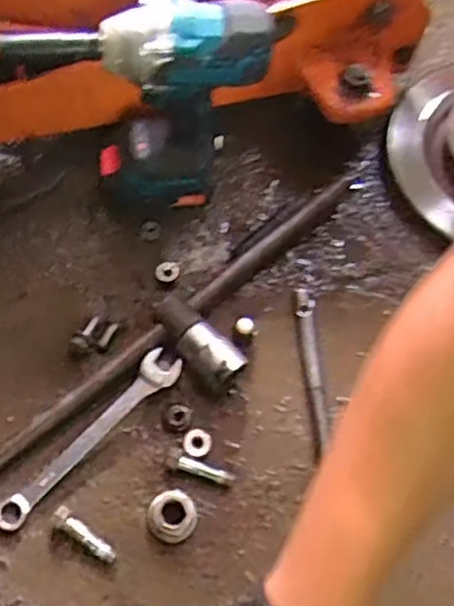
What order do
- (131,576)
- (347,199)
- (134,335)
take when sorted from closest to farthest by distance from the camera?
1. (131,576)
2. (134,335)
3. (347,199)

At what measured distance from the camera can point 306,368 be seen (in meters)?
0.661

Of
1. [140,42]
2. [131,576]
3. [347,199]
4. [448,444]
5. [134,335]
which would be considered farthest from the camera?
[347,199]

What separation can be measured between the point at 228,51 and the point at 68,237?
0.873 feet

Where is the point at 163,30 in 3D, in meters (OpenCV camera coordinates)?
(-0.047, -0.200, 0.496)

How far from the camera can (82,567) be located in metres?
0.579

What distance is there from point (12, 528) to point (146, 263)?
0.271 meters

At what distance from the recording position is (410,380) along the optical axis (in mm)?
368

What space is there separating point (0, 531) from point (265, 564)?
227mm

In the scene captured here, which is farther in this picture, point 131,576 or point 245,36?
point 131,576

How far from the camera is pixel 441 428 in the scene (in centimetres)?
37.2

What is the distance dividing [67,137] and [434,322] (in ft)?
1.513

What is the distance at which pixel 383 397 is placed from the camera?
1.245ft

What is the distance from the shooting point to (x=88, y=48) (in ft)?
1.679

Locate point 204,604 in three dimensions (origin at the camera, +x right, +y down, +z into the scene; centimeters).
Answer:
(-2.0, 24.7, 57.9)

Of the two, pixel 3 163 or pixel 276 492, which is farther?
pixel 3 163

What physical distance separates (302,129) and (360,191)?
114 millimetres

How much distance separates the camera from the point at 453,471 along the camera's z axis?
0.377 m

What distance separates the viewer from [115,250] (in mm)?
680

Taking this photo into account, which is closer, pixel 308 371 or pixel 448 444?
pixel 448 444

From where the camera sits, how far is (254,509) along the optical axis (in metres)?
0.612

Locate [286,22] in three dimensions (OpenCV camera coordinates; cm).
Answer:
(5.6, -26.4, 64.5)

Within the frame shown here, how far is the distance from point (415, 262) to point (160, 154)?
11.05 inches
